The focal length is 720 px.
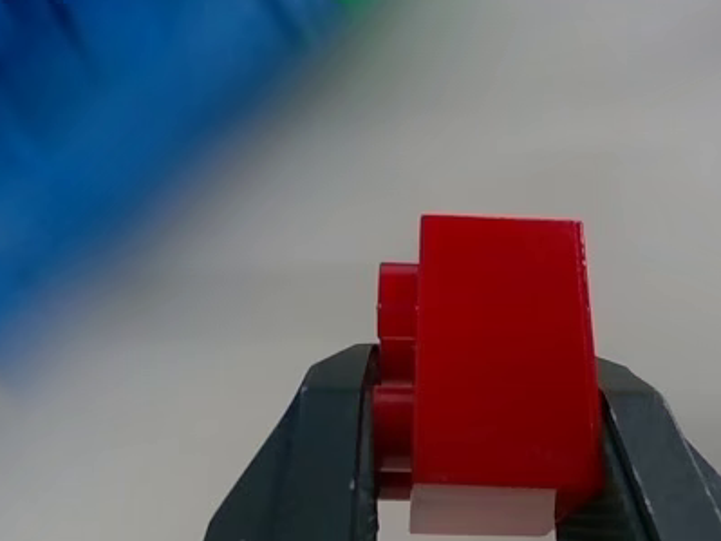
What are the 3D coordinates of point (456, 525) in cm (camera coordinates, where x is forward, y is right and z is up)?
(8.1, 1.1, -3.0)

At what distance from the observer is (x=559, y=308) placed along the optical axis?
7.7 cm

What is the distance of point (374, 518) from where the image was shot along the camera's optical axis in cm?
7.2

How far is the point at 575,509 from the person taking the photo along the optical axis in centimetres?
7.4

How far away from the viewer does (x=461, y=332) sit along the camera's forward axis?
2.99 inches

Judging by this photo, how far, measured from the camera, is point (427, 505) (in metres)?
0.076

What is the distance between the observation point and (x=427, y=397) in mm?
73

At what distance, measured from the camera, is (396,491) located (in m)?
0.077

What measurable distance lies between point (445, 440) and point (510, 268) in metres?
0.021

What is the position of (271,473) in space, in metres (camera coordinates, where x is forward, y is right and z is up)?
(0.067, -0.008, -0.019)

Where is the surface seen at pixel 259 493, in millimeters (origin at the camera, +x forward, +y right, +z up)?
(65, -9, -21)

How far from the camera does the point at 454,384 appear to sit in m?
0.073

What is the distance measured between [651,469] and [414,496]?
24 millimetres

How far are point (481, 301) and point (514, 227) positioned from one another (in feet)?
0.034

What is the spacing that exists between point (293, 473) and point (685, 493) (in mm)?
36

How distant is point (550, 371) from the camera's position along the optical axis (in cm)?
7.3
